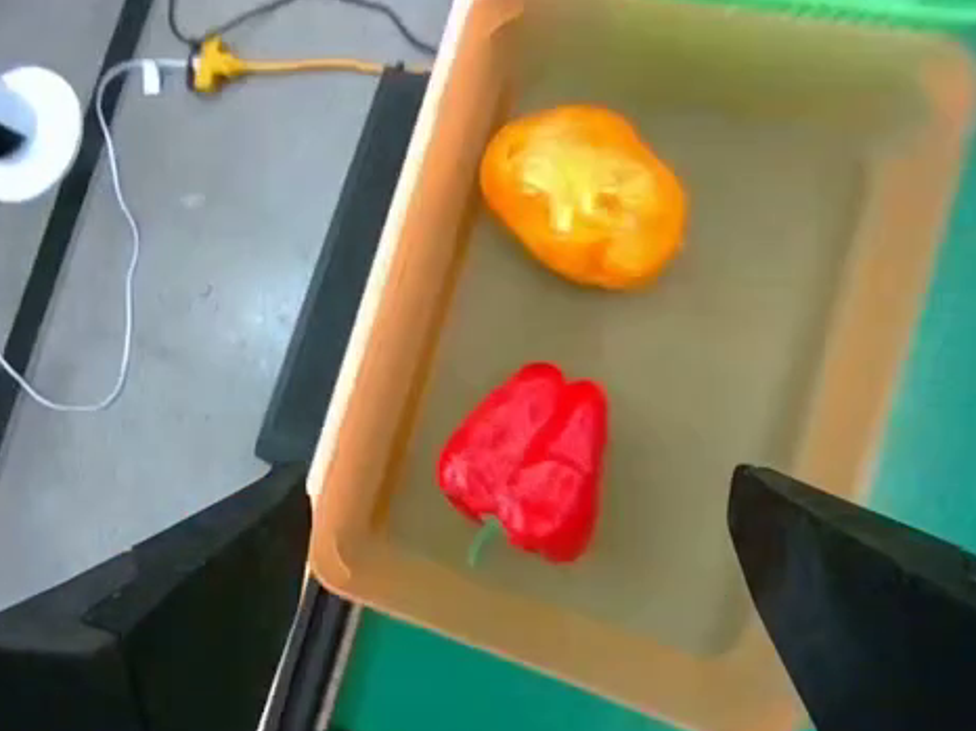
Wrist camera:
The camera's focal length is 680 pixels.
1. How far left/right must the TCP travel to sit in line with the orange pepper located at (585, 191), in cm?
Right 3.7 cm.
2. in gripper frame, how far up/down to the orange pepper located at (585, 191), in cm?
Up 3.3 cm.
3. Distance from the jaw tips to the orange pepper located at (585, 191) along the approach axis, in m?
0.174 m.
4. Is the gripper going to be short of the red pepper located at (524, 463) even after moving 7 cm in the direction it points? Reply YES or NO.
YES.
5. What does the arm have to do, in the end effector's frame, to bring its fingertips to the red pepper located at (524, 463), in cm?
Right 1.2 cm, down 6.2 cm, forward 13.0 cm.
